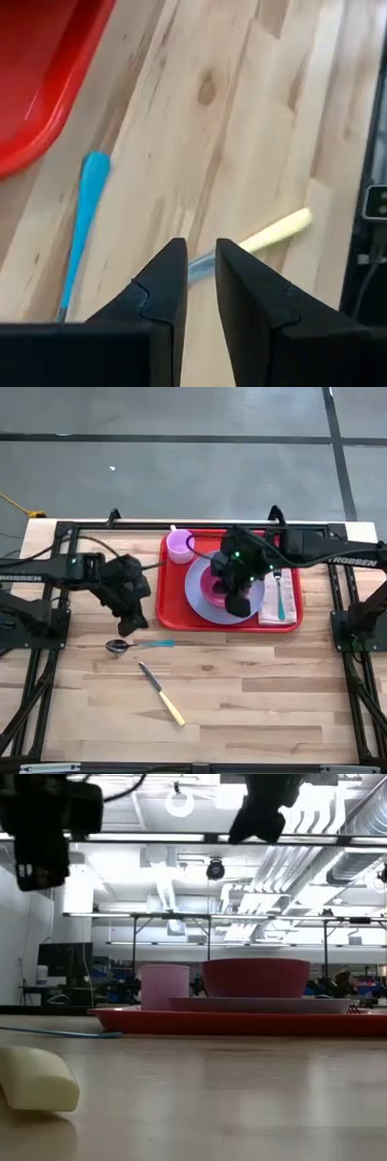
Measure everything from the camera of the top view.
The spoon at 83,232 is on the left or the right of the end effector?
Left
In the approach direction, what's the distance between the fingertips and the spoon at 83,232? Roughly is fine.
13 centimeters
